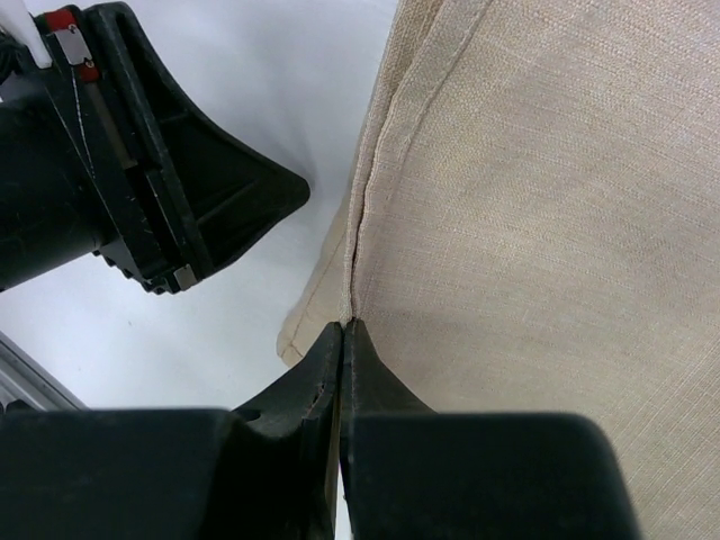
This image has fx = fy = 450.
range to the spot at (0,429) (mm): 34
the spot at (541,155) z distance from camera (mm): 189
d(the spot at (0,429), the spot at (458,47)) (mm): 197
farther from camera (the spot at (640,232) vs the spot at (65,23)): spot at (640,232)
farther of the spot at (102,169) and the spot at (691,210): spot at (691,210)
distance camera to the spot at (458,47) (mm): 185
